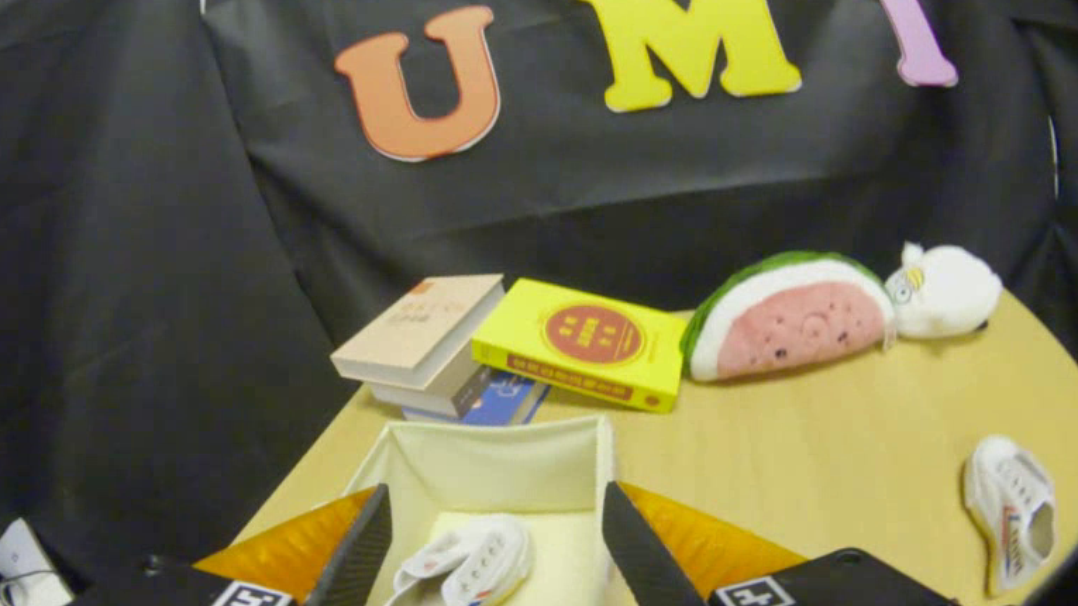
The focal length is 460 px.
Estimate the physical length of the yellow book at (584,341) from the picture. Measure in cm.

Approx. 26.4cm

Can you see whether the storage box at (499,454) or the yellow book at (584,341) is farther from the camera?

The yellow book

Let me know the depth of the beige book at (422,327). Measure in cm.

Approx. 64.4cm

